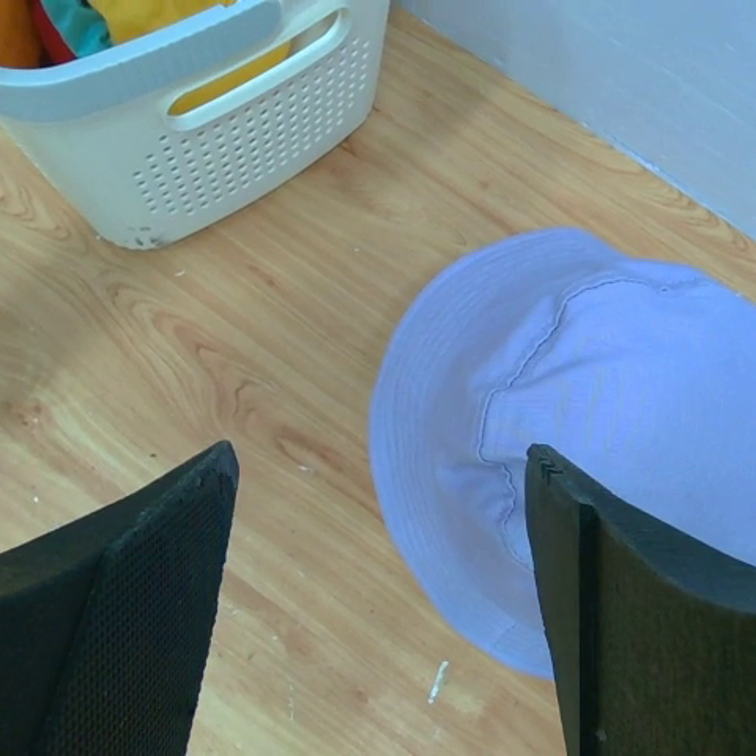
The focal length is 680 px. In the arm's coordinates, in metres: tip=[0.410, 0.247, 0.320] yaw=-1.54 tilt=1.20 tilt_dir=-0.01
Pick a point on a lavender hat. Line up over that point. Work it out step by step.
Lavender hat: pixel (575, 347)
Going straight down, the gripper lands at: (343, 558)
Gap right in the image: about 0.076 m
Gap up in the image: about 0.061 m
Image right, in the arm's axes = (cos(yaw), sin(yaw)) = (cos(-1.54), sin(-1.54)) = (0.031, -1.000)
Image up, in the arm's axes = (-sin(yaw), cos(yaw)) = (1.000, 0.031)
Move = gap right * image right + gap up * image up = 0.076 * (0.031, -1.000) + 0.061 * (1.000, 0.031) = (0.063, -0.074) m
Target = tip + move = (0.410, 0.247) + (0.063, -0.074) = (0.473, 0.173) m
Distance to move = sqrt(0.063^2 + (-0.074)^2) = 0.097 m
Already lined up (within 0.02 m)? 0.097 >= 0.02, so no
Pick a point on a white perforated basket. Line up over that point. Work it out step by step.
White perforated basket: pixel (158, 172)
Going straight down, the gripper lands at: (343, 558)
Gap right in the image: about -0.118 m
Gap up in the image: about 0.206 m
Image right, in the arm's axes = (cos(yaw), sin(yaw)) = (cos(-1.54), sin(-1.54)) = (0.031, -1.000)
Image up, in the arm's axes = (-sin(yaw), cos(yaw)) = (1.000, 0.031)
Move = gap right * image right + gap up * image up = -0.118 * (0.031, -1.000) + 0.206 * (1.000, 0.031) = (0.202, 0.124) m
Target = tip + move = (0.410, 0.247) + (0.202, 0.124) = (0.612, 0.371) m
Distance to move = sqrt(0.202^2 + 0.124^2) = 0.237 m
Already lined up (within 0.02 m)? 0.237 >= 0.02, so no
